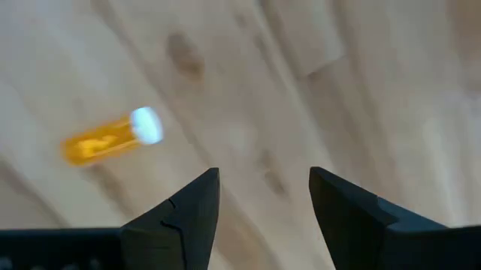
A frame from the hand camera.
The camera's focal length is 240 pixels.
### Hey, how wide's the orange white-capped bottle, in centimeters?
2.4

### How long is the orange white-capped bottle, measured along its longest visible side, in centimeters?
7.4

